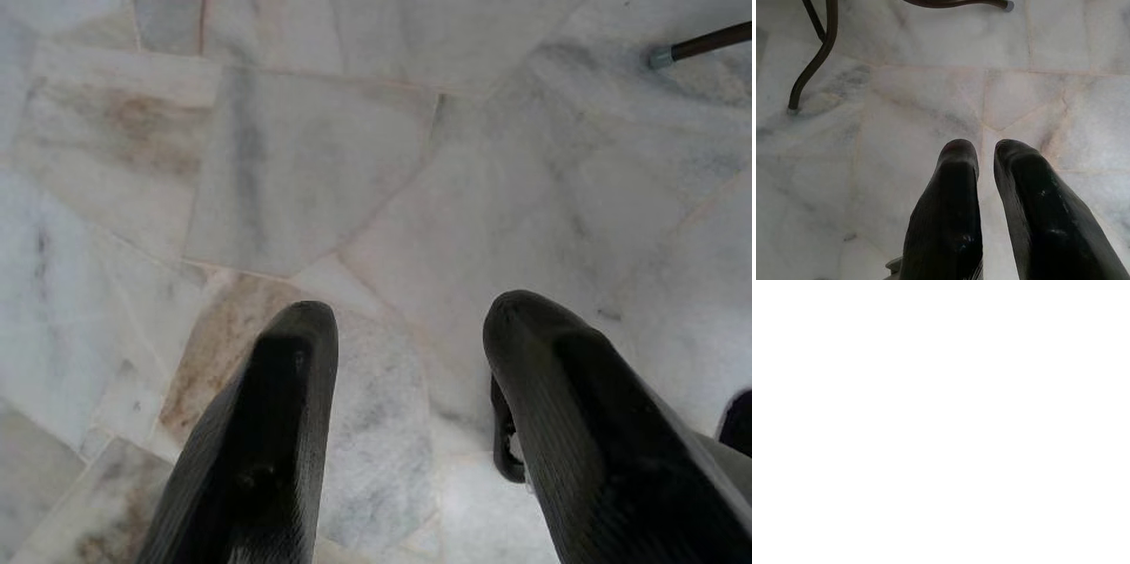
(1) Checking: how far is the table legs at x=823, y=37 from my camera right now?
Solution: 67.0 centimetres
(2) For this image, determine the depth of point x=1025, y=74.
Solution: 70.7 centimetres
(3) Tell me how far into the scene point x=870, y=195 sits, measured from the camera.
Solution: 69.8 centimetres
